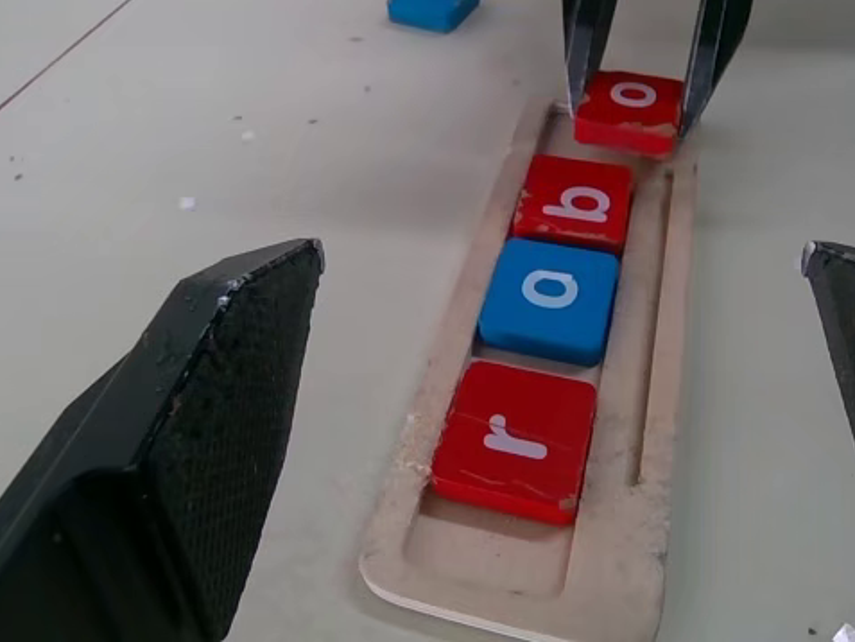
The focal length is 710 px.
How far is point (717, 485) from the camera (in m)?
0.144
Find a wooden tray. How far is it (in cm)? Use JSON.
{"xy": [518, 578], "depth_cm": 13.3}
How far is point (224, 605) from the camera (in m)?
0.070
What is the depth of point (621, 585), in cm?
13.0
